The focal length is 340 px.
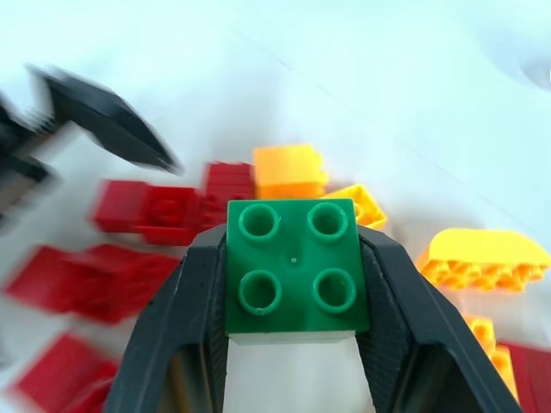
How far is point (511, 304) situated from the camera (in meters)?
0.180

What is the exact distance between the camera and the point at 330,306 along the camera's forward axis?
73mm

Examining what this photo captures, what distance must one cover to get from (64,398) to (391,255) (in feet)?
0.478

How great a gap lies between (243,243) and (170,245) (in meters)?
0.124

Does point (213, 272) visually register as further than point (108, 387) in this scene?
No

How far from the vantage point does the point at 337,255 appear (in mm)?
80

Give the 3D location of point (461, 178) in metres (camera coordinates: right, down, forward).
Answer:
(0.132, -0.019, 0.234)

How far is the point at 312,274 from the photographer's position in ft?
0.256

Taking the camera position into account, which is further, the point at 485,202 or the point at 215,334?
the point at 485,202

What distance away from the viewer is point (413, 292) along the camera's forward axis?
0.064 metres

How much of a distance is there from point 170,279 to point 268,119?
0.727 feet

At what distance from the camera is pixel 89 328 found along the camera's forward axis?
171 millimetres

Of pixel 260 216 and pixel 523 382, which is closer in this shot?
pixel 260 216

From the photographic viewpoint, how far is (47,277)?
16.9 centimetres

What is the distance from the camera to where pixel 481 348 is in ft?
0.189

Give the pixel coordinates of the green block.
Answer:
(294,268)

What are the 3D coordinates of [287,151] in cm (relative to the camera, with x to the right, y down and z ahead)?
(0.9, -3.4, 20.8)
